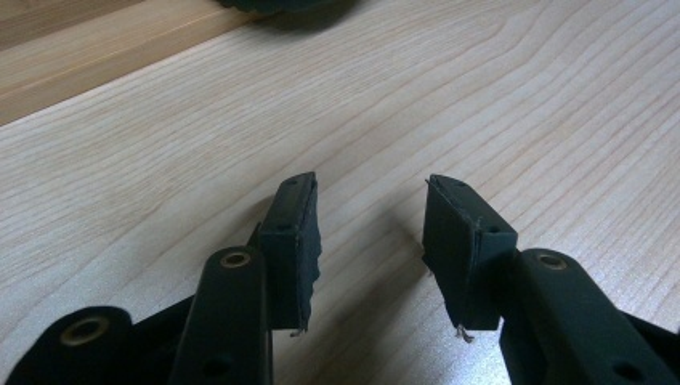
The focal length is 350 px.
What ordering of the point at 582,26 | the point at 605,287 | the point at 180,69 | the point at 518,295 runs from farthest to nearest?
the point at 582,26
the point at 180,69
the point at 605,287
the point at 518,295

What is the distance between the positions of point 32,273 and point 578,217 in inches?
6.82

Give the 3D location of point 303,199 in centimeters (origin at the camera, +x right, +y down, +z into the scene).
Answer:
(-0.8, 0.2, 8.2)

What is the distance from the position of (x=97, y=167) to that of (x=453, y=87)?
0.13m

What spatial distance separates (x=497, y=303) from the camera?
73 millimetres

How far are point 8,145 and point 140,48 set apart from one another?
0.177ft

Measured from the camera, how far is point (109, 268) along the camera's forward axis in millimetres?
102

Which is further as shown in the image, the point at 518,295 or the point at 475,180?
the point at 475,180

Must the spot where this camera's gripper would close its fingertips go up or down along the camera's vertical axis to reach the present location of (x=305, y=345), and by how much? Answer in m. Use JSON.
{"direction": "down", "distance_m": 0.035}

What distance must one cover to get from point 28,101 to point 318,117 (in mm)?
100

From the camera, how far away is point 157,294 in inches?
3.93

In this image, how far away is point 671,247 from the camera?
118 mm

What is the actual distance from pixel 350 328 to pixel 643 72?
169mm

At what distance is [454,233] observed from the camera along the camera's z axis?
3.03 inches

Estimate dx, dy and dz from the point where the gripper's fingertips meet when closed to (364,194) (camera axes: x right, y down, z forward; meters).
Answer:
(-0.001, -0.007, 0.004)

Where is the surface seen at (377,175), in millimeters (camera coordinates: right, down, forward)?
(13, -6, 121)

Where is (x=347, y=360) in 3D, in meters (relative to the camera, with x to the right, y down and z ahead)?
(0.002, 0.046, 0.096)

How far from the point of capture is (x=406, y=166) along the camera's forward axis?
0.12m

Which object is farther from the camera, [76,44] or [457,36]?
[457,36]

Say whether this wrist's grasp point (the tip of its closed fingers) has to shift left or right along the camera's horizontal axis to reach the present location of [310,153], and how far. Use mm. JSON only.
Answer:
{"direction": "left", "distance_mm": 20}

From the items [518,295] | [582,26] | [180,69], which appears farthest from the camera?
[582,26]

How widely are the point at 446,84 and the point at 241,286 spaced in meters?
0.12

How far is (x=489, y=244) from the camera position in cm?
6.9

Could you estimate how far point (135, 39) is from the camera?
128mm

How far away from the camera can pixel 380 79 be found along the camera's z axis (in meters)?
0.14

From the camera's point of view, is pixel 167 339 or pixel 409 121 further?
pixel 409 121

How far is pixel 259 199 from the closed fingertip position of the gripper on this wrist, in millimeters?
37
